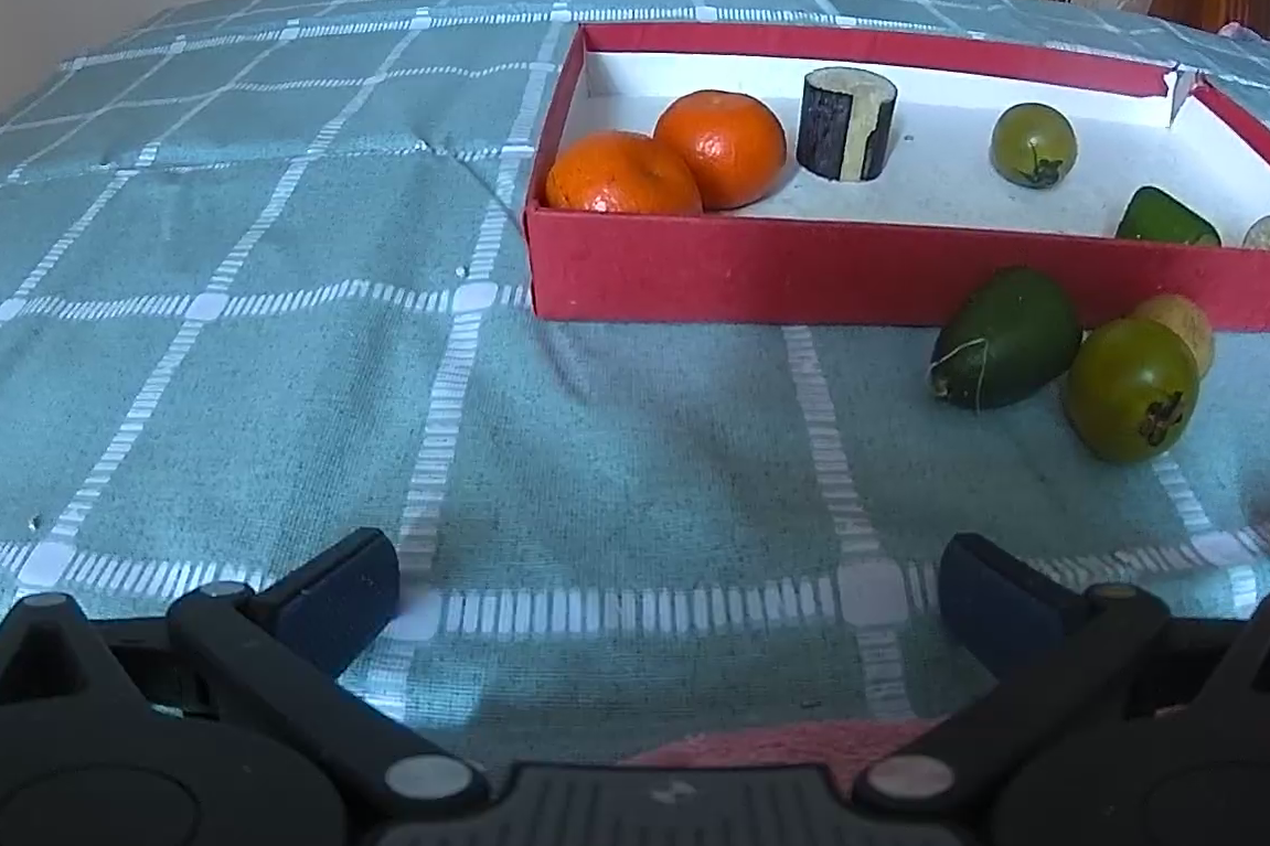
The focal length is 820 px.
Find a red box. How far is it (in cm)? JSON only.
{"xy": [959, 285], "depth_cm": 20.9}
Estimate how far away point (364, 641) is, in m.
0.123
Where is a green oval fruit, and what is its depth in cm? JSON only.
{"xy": [1009, 336], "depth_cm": 18.4}
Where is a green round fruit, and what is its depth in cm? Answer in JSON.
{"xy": [1130, 389], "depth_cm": 16.6}
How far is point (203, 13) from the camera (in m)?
0.543
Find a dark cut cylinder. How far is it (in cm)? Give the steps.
Location: (845, 125)
Opposite edges: (799, 119), (891, 130)
Apparent size = √((891 - 799)² + (130 - 119)²) = 93 px
True size ≈ 3.4 cm
Depth = focal length × true size / apparent size = 820 × 3.4 / 93 = 30.0 cm
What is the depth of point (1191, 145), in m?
0.352
